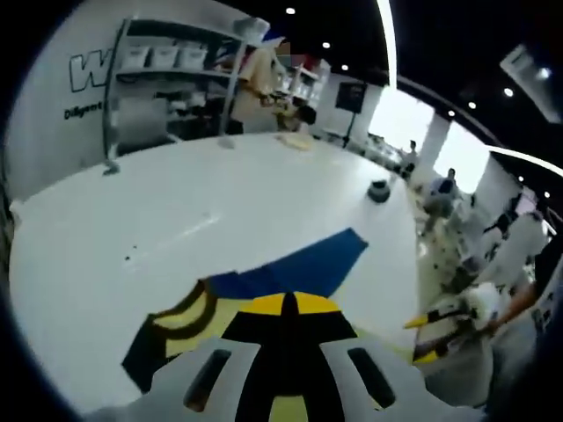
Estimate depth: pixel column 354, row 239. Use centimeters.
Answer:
Roughly 70.6 cm from the viewpoint.
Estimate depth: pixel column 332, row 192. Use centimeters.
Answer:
Roughly 112.1 cm from the viewpoint.
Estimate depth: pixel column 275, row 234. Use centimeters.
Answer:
Roughly 61.9 cm from the viewpoint.
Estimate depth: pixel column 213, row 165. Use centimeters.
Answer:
Roughly 106.2 cm from the viewpoint.
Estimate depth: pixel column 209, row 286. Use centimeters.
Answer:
Roughly 36.5 cm from the viewpoint.
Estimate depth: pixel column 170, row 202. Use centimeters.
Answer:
Roughly 60.8 cm from the viewpoint.
